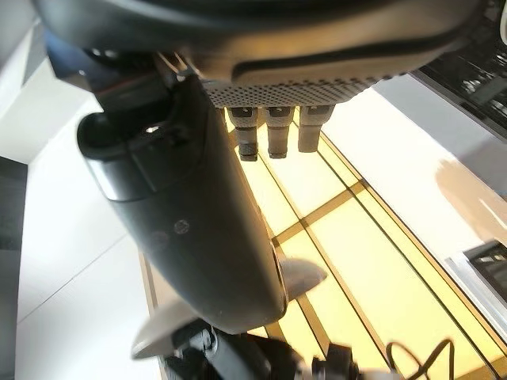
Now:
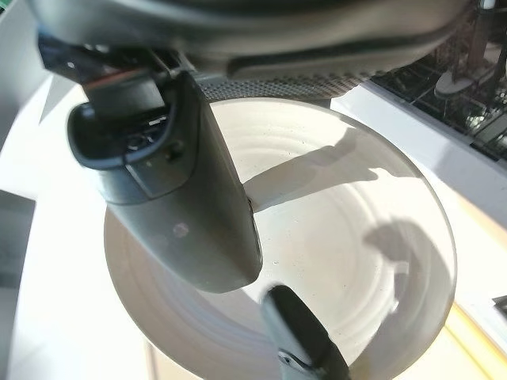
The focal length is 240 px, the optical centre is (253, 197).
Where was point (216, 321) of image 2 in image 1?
hidden
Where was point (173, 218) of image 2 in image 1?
on the gripper
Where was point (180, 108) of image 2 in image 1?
on the gripper
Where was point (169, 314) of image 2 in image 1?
hidden
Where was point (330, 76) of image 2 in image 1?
on the gripper
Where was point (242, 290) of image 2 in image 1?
hidden
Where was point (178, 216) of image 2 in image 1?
on the gripper
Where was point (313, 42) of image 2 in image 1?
moved
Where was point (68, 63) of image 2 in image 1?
on the gripper
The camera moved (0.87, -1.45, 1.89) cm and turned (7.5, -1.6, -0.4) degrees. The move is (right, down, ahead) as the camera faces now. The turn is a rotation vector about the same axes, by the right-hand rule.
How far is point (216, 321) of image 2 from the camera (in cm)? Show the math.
Match in image 1: hidden, so can't triangulate
Estimated depth ≈ 16.7 cm
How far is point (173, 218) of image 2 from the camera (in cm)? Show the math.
Match in image 1: it moves with the camera, so can't triangulate
Estimated depth ≈ 6.3 cm
